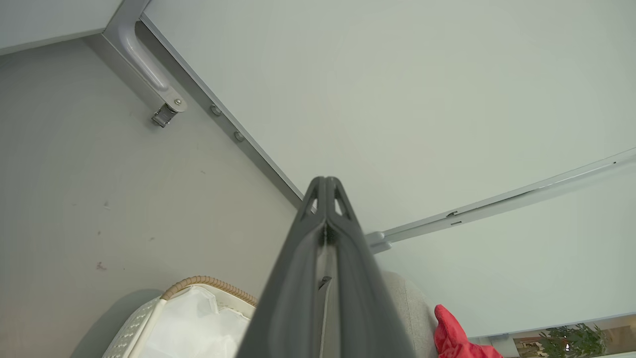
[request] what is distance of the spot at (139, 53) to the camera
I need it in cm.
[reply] about 51.1 cm
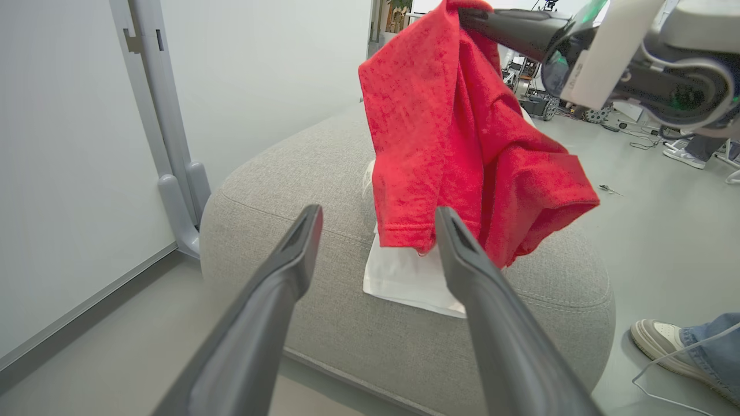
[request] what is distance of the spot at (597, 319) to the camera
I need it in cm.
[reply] about 27.8 cm
